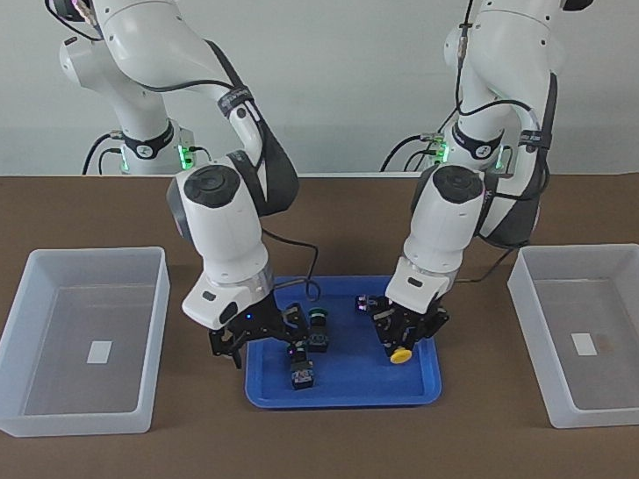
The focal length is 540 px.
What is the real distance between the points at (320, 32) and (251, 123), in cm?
103.0
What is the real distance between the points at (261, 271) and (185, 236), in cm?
11.2
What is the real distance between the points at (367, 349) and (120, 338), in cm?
45.1
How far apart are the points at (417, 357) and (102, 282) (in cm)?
62.0
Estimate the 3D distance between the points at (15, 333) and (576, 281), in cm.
103.7
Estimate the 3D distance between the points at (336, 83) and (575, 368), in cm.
120.6
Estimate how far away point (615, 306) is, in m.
1.048
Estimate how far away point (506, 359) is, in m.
0.977
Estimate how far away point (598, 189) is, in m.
1.240
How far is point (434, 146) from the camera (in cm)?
145.0
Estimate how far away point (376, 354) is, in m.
0.978
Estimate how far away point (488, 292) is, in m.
1.063
